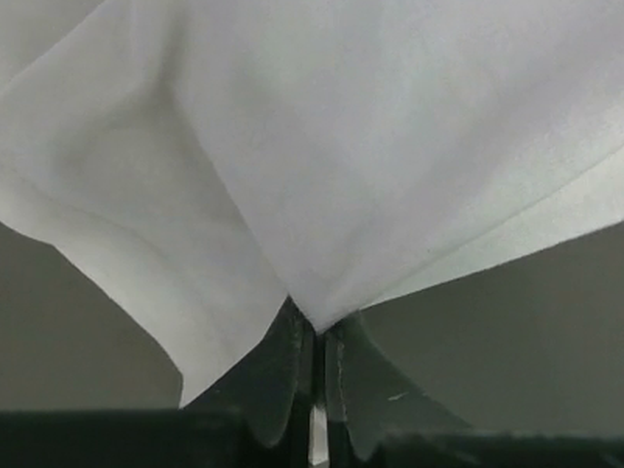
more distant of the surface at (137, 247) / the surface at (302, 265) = the surface at (137, 247)
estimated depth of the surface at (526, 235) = 6.2 inches
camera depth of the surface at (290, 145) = 6.1 inches
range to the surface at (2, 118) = 6.5 inches
